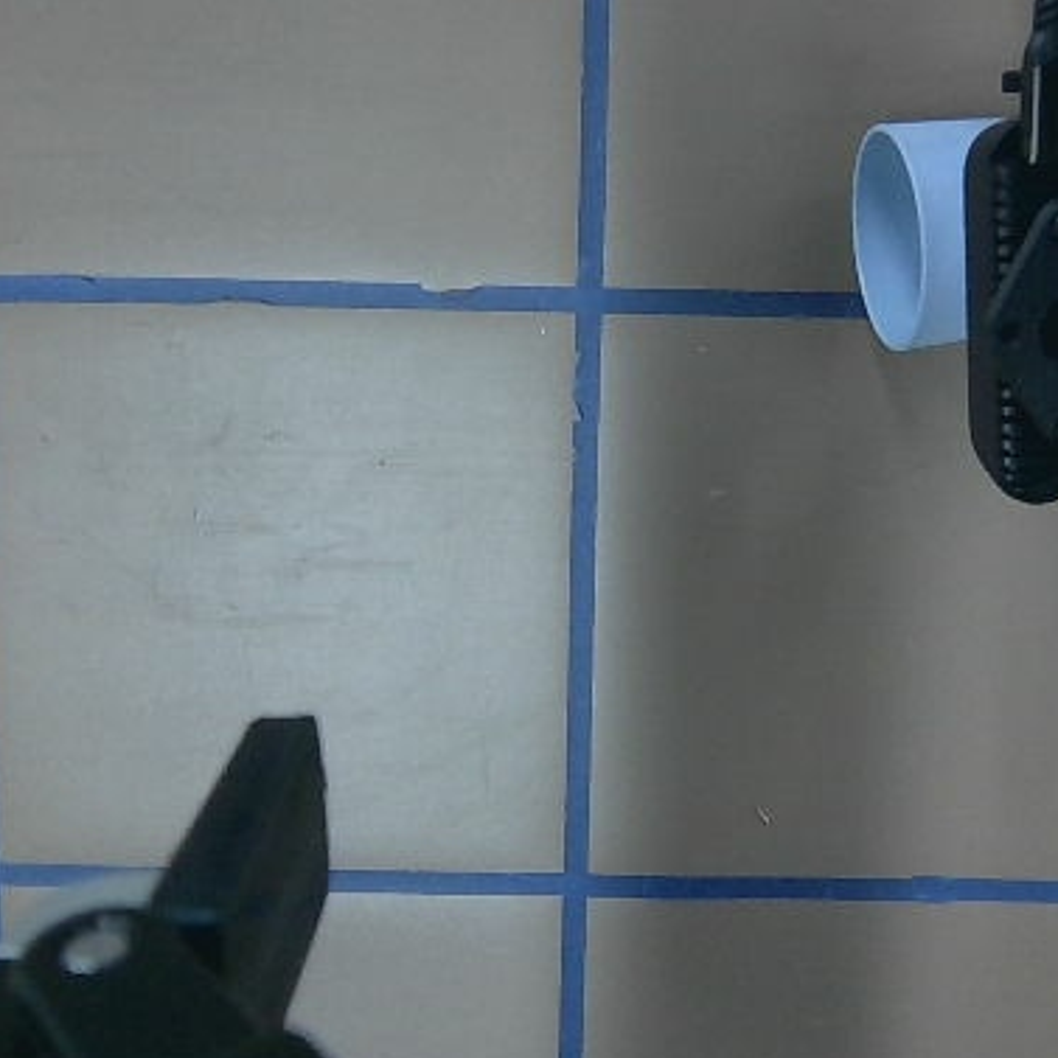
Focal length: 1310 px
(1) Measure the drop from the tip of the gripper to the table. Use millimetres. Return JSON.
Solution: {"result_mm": 344}
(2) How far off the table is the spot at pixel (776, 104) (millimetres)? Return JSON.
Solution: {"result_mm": 0}
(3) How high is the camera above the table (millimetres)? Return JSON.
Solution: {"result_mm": 495}
